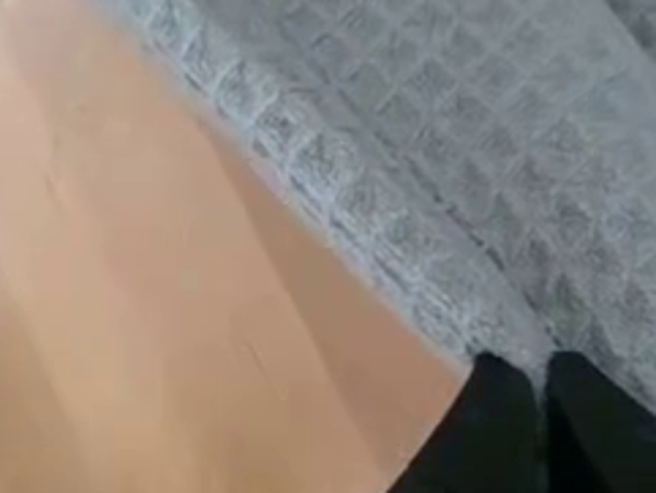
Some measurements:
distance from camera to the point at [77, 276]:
24.3 cm
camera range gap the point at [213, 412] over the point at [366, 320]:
3.2 cm
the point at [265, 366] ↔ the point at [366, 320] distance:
3.2 cm
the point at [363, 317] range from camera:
18.6 cm
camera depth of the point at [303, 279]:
19.5 cm
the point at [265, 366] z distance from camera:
20.5 cm
